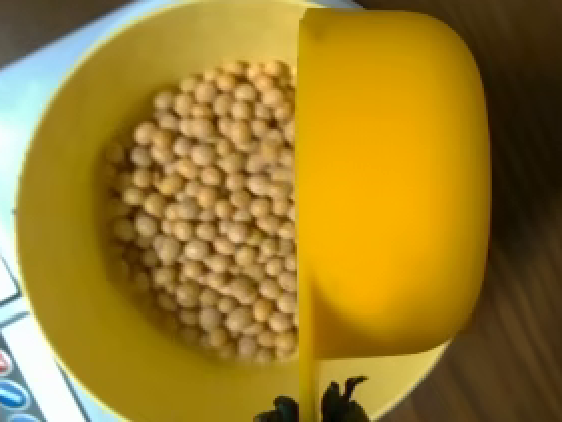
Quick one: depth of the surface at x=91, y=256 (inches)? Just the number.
8

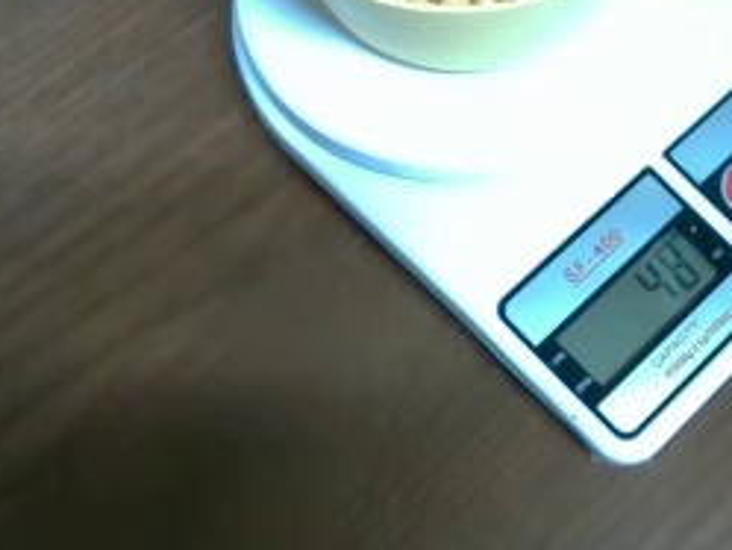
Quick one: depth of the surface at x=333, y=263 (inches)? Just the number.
12

